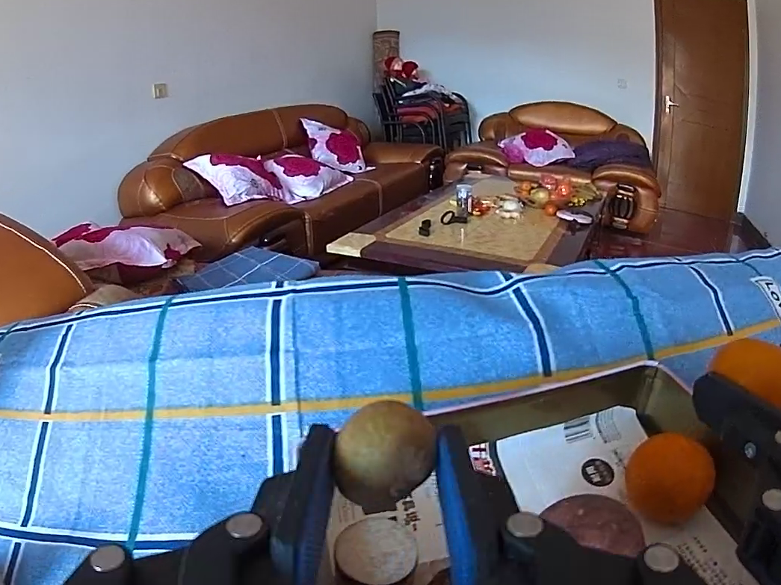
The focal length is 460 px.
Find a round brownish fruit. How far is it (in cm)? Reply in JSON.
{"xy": [383, 462], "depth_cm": 10.7}
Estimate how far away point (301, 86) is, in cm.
316.6
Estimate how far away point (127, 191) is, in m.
2.060
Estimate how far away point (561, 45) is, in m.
3.272
